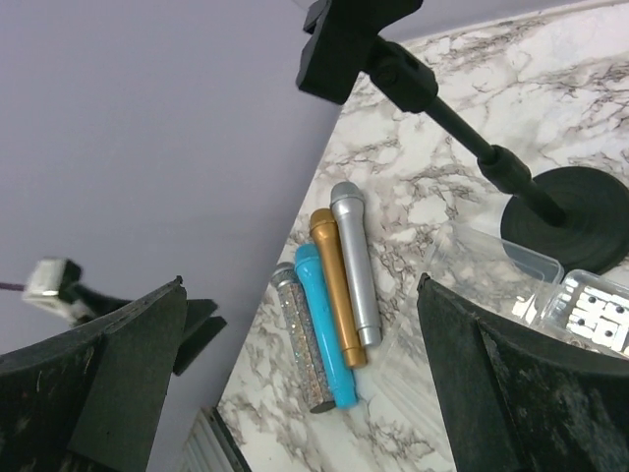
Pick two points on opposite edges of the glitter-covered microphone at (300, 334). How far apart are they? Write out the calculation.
Actual size: about 22.2 cm
Edge pixels: (281, 264), (322, 412)
Size in pixels = sqrt((322 - 281)^2 + (412 - 264)^2) = 154 px
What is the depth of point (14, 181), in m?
0.50
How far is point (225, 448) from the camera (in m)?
0.65
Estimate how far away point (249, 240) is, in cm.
70.0
